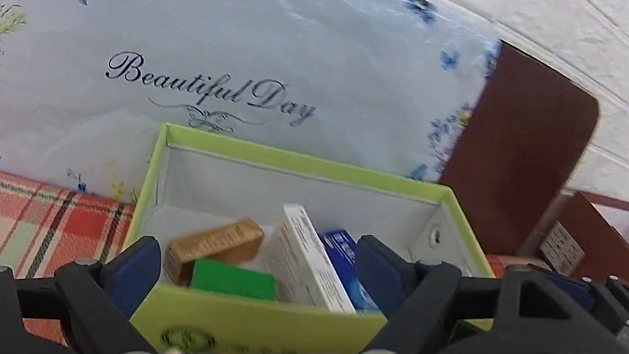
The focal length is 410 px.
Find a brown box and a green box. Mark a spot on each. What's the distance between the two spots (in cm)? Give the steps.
Brown box: at (216, 246), depth ≈ 31.5 cm
Green box: at (232, 279), depth ≈ 28.7 cm
Offset across the image ≈ 2.3 cm
Depth offset = 31.5 − 28.7 = 2.8 cm
Total distance = √(offset across the image² + depth offset²) = √(2.3² + 2.8²) = 3.6 cm
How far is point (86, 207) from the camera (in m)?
0.35
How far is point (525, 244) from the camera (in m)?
0.47
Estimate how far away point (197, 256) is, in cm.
30.1
